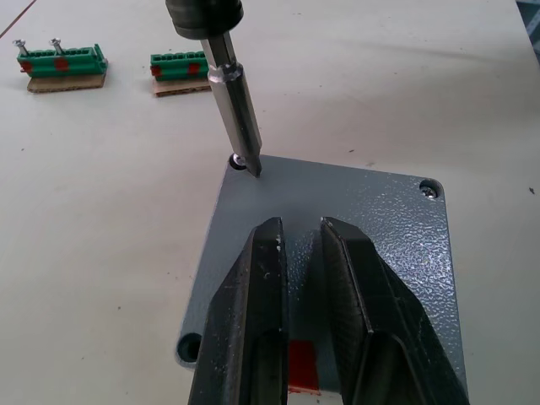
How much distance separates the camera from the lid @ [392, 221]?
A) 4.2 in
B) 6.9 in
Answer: A)
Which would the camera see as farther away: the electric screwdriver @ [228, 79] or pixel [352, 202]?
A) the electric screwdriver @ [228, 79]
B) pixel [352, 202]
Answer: B)
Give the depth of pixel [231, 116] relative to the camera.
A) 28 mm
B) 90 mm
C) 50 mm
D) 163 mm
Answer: B)
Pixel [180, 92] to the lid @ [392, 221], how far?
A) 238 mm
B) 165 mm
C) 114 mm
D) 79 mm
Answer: B)
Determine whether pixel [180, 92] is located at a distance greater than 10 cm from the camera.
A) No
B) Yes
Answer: B)
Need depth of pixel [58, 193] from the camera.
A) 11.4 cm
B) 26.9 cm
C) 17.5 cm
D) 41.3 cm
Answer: C)
